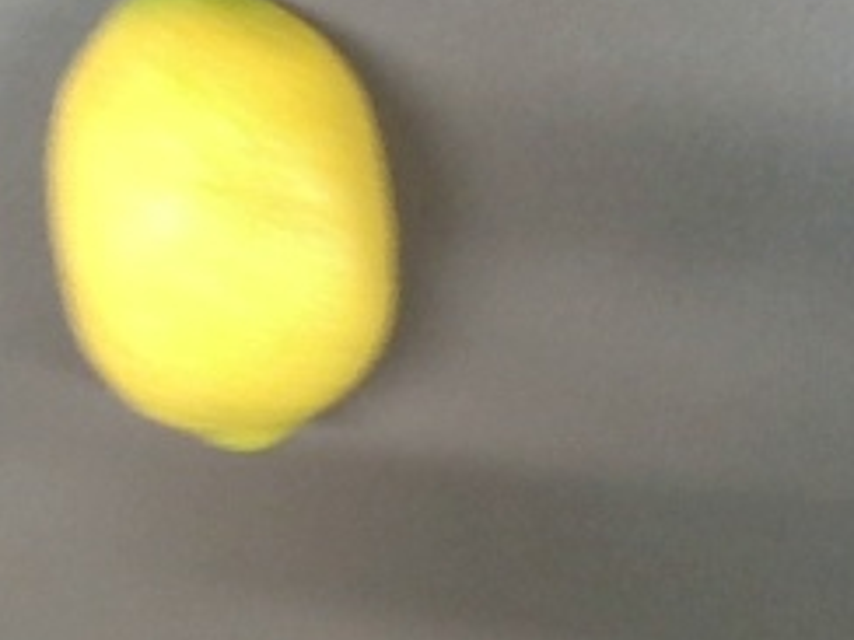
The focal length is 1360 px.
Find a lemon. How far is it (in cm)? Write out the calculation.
Position in the image: (222, 222)
Edges: (49, 226), (388, 174)
Span in pixels = sqrt((388 - 49)**2 + (226 - 174)**2) = 343 px
Actual span ~ 6.1 cm
Distance from the camera = focal length * actual span / span in pixels = 1360 * 6.1 / 343 = 24.2 cm
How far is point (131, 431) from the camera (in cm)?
29.6
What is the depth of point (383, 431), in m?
0.29
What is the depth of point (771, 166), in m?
0.28
